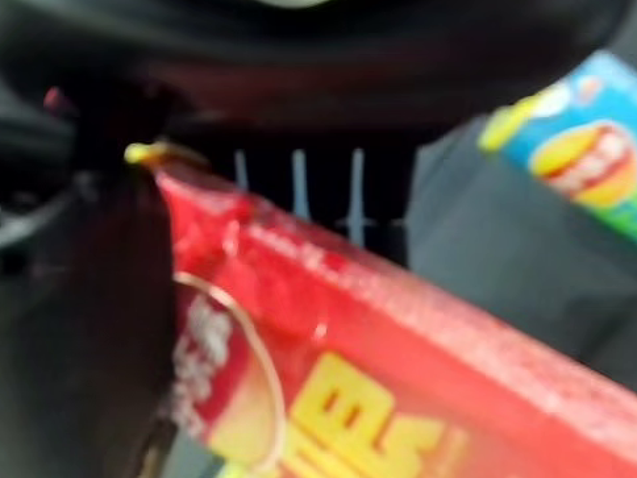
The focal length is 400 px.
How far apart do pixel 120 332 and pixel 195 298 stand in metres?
0.020

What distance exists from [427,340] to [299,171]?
0.119 m

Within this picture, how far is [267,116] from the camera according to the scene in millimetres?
65

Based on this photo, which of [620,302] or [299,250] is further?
[620,302]

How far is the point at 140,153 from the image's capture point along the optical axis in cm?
8.6

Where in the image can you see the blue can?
[632, 183]

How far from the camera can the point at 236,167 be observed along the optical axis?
106 mm

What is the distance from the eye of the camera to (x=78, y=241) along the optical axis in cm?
5.6

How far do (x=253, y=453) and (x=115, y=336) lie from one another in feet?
0.138

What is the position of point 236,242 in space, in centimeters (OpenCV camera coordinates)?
(-1.8, 0.1, 8.4)

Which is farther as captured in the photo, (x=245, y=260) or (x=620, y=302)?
(x=620, y=302)

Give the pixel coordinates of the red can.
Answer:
[424,408]

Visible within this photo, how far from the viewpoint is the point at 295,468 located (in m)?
0.085

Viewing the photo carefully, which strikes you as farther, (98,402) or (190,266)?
(190,266)

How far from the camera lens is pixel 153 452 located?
0.084 m

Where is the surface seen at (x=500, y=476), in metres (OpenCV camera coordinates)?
(0.035, 0.045, 0.076)

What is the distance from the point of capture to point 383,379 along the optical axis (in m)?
0.079

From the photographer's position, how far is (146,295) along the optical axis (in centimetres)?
7.2

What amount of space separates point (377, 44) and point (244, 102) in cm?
2.2
